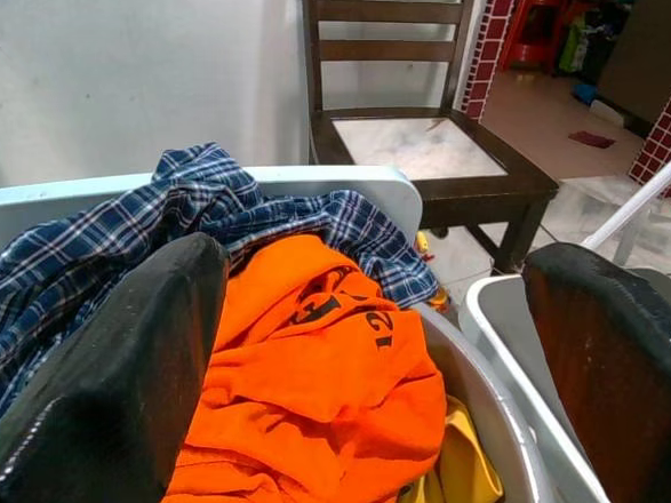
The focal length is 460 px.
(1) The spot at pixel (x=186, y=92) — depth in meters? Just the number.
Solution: 1.018
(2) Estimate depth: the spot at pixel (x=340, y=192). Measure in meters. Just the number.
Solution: 0.363
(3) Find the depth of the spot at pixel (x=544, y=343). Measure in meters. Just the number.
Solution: 0.095
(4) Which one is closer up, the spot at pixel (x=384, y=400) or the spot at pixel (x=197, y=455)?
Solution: spot at pixel (x=197, y=455)
